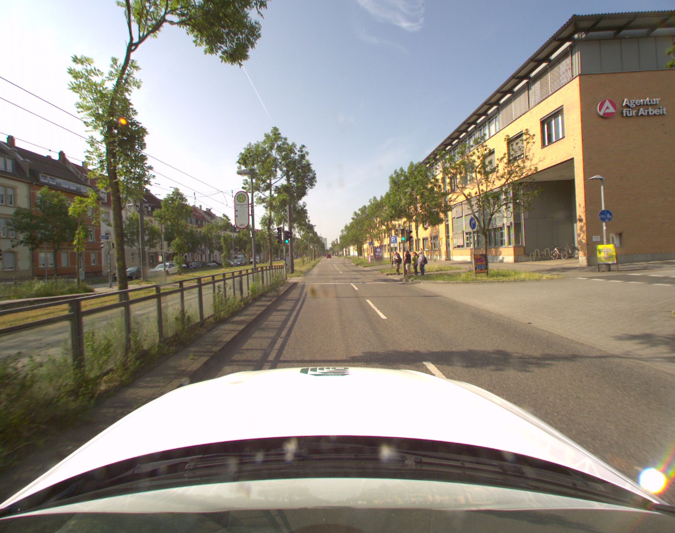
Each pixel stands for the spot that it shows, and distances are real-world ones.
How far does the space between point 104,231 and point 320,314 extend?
173ft

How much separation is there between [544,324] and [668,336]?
5.58ft

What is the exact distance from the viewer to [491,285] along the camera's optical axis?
41.8 ft

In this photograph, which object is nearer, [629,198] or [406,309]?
[406,309]

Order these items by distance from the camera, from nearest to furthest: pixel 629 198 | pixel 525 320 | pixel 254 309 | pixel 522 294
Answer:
pixel 525 320 → pixel 254 309 → pixel 522 294 → pixel 629 198

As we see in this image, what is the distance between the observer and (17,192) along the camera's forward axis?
31.7 metres

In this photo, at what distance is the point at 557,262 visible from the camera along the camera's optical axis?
22.1 metres

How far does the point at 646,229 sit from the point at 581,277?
994 centimetres

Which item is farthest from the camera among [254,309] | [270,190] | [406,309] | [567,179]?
[567,179]

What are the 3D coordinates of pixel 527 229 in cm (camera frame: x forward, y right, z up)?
(2511, 1530, 301)

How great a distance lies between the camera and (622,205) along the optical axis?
18.3 metres

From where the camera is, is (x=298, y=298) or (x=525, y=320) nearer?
(x=525, y=320)

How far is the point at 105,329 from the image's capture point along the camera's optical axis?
421 centimetres

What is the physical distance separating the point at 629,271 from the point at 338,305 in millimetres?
13885

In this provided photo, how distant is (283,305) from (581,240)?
18.9 metres

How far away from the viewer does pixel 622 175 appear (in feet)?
59.9

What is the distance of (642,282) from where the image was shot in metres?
10.7

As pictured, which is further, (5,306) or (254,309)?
(5,306)

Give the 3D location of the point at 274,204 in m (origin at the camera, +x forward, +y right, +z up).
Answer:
(15.78, -3.43, 3.27)

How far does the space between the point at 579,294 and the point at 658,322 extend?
3.55m

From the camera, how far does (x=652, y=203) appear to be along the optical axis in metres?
18.4

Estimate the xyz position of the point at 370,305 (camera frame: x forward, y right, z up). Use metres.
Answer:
(9.20, 0.96, -1.16)

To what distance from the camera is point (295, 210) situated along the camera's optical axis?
27580 millimetres
